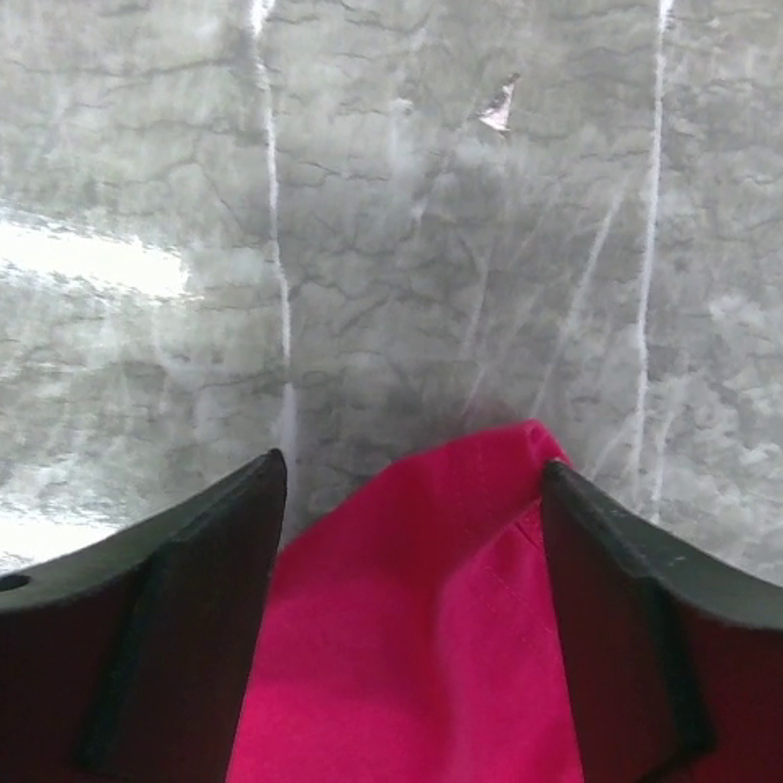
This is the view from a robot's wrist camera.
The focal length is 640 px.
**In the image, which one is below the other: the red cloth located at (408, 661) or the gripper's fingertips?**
The red cloth located at (408, 661) appears below the gripper's fingertips in the image.

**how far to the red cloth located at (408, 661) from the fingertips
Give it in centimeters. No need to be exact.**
The straight-line distance between the gripper tips and the red cloth located at (408, 661) is 5cm.

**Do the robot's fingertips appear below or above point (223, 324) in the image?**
The robot's fingertips appear below point (223, 324) in the image.

